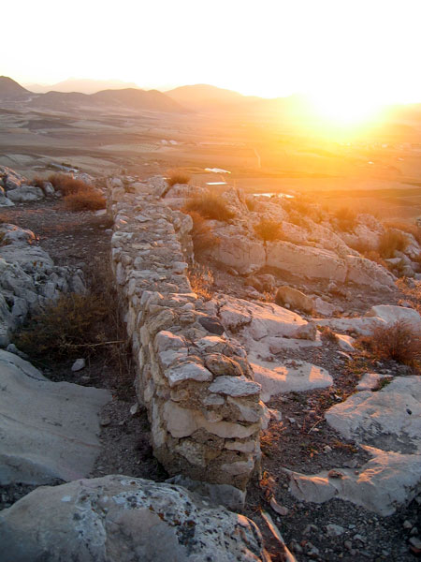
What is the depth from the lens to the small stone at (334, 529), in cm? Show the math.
Edges: (325, 527), (343, 533)
Physical span across the view ≈ 12.1 cm
Span in pixels = √((343 - 325)² + (533 - 527)²) = 19 px
Focal length ≈ 410 px
Distance from the camera = focal length × physical span / span in pixels = 410 × 12.1 / 19 = 261.1 cm
